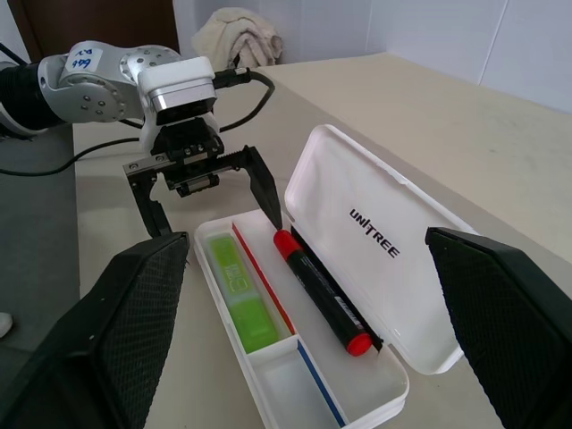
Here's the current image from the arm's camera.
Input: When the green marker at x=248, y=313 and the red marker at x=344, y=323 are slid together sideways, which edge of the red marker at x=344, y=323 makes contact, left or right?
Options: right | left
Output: left
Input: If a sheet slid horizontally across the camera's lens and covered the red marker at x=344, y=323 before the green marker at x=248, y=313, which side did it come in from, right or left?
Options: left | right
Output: right
